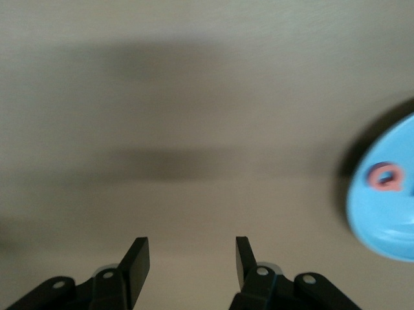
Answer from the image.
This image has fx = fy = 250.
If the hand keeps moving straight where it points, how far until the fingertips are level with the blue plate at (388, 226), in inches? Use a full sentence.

The fingertips would draw level with the blue plate at (388, 226) after a forward move of 4.7 in.

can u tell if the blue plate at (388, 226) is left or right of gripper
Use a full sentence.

The blue plate at (388, 226) is positioned to the gripper's right.

